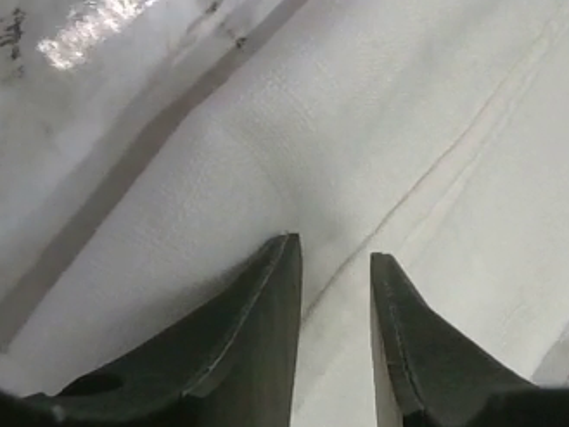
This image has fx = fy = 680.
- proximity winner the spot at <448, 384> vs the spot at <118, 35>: spot at <448, 384>
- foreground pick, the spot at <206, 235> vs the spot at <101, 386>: spot at <101, 386>
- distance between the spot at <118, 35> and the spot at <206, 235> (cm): 4
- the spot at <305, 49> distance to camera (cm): 14
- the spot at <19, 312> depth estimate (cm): 13
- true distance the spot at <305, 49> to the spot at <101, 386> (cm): 8
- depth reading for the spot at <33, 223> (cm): 13
